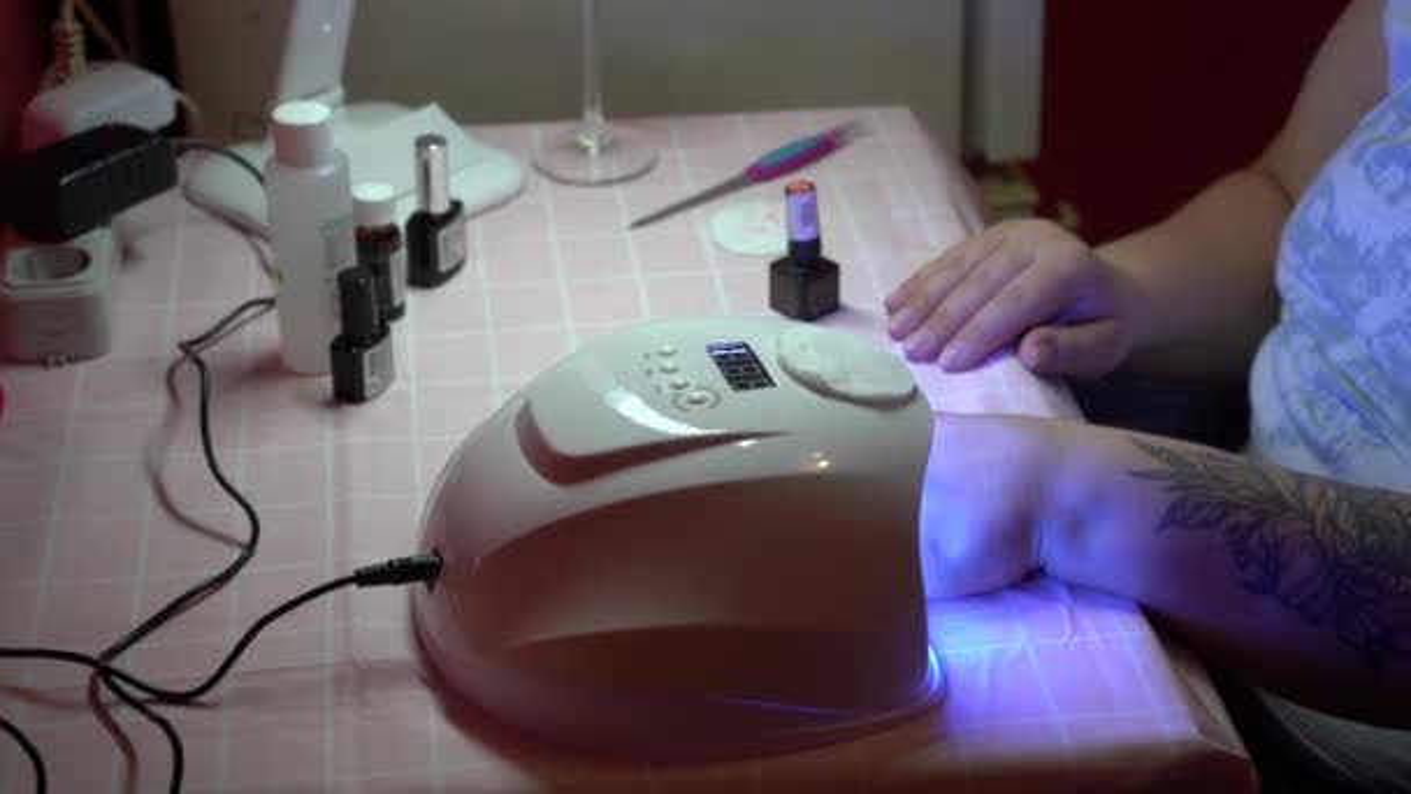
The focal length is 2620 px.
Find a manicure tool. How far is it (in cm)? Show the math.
Position in the image: (766, 168)
Edge pixels: (632, 226), (859, 126)
Span in pixels = sqrt((859 - 632)^2 + (226 - 126)^2) = 248 px
Actual span ≈ 13.6 cm
Distance from the camera = focal length * actual span / span in pixels = 2620 * 13.6 / 248 = 143.7 cm
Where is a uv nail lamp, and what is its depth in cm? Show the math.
Position in the image: (688, 546)
Edge pixels: (414, 611), (920, 491)
Span in pixels = sqrt((920 - 414)^2 + (611 - 491)^2) = 520 px
Actual span ≈ 20.2 cm
Distance from the camera = focal length * actual span / span in pixels = 2620 * 20.2 / 520 = 101.8 cm
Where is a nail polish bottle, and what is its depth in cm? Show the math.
Position in the image: (435, 219)
Edge pixels: (432, 135), (435, 284)
Span in pixels = sqrt((435 - 432)^2 + (284 - 135)^2) = 149 px
Actual span ≈ 7.4 cm
Distance from the camera = focal length * actual span / span in pixels = 2620 * 7.4 / 149 = 130.1 cm
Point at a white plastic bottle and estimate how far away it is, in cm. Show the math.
Position in the image: (307, 231)
Edge pixels: (305, 103), (312, 372)
Span in pixels = sqrt((312 - 305)^2 + (372 - 103)^2) = 269 px
Actual span ≈ 12.5 cm
Distance from the camera = focal length * actual span / span in pixels = 2620 * 12.5 / 269 = 121.7 cm
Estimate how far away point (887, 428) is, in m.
1.043
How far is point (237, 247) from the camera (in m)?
1.351
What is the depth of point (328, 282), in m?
1.229
